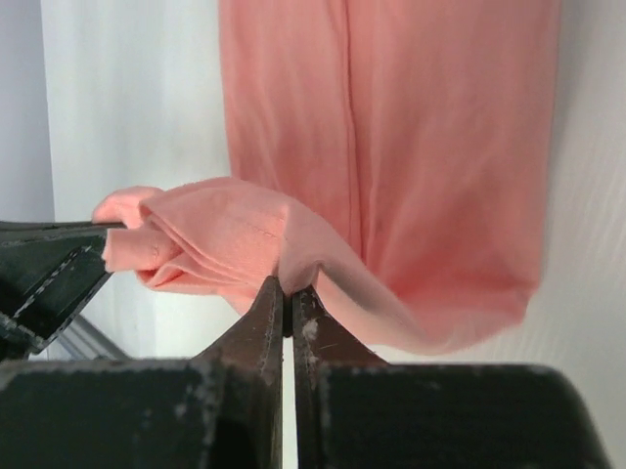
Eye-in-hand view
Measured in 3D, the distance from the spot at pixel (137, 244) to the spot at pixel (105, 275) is 5.8 cm.
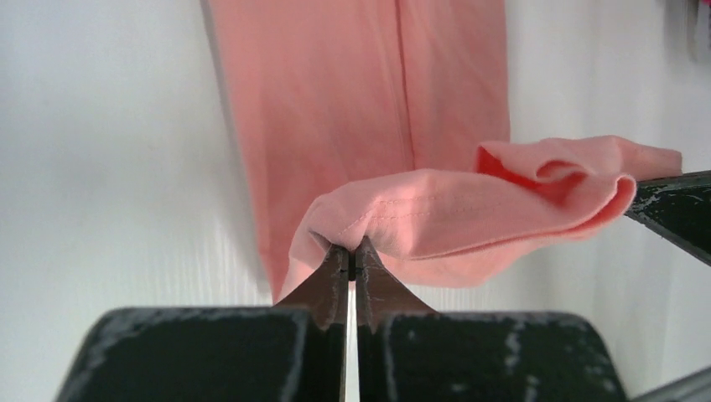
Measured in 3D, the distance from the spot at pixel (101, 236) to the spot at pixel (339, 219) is 15.3 cm.
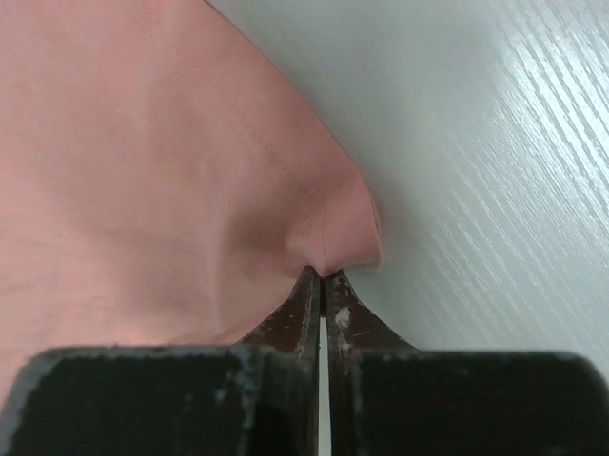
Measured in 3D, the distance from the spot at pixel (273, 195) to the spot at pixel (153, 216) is 5.5 cm.
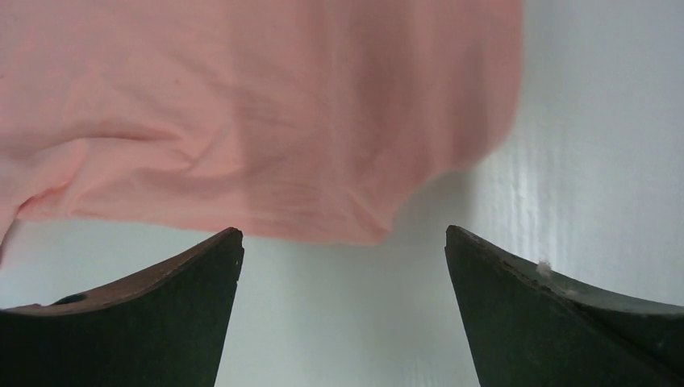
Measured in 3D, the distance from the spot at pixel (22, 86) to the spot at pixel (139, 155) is 14.7 cm.
